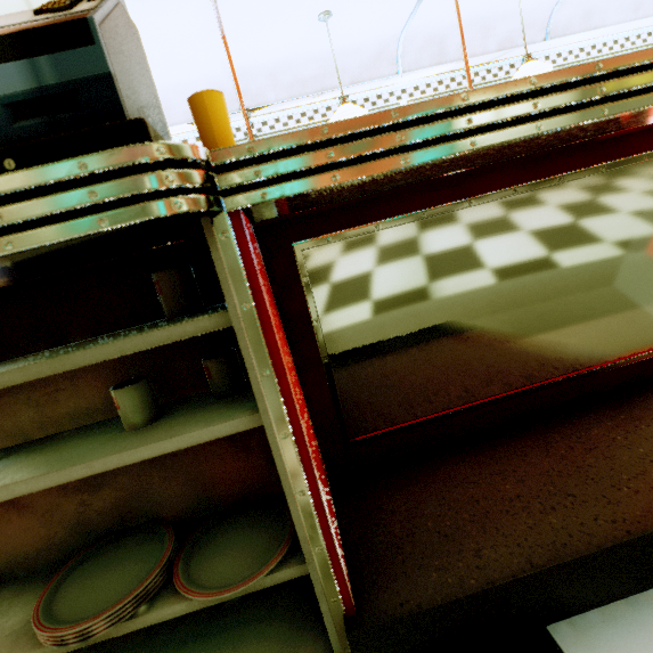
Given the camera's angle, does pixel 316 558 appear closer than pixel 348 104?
Yes

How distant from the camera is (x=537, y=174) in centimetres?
99

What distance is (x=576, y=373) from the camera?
53.7 inches

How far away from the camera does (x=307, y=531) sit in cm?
77

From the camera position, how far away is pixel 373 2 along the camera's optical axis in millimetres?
3463

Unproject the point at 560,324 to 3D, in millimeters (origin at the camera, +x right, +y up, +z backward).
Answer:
(802, 9, -1255)

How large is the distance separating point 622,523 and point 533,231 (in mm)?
780

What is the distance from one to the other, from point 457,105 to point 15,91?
0.78 m

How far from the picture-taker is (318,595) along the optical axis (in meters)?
0.81

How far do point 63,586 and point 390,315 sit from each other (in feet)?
3.51

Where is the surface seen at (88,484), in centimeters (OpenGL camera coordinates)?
(-64, -42, -98)

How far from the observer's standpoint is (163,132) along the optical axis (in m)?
0.90

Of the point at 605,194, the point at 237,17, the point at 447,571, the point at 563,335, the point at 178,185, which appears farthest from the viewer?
the point at 237,17

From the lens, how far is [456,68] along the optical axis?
452 centimetres

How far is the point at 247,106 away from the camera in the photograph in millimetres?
4341

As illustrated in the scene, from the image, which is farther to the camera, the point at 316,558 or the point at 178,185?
the point at 316,558

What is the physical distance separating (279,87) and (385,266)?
4.30 metres

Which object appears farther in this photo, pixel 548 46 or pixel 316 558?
pixel 548 46

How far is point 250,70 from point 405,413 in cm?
438

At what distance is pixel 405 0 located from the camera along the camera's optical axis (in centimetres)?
355

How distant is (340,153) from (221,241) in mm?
265

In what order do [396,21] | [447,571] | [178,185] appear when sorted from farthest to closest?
[396,21]
[447,571]
[178,185]

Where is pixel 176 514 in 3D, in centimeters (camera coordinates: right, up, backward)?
(-42, -52, -102)
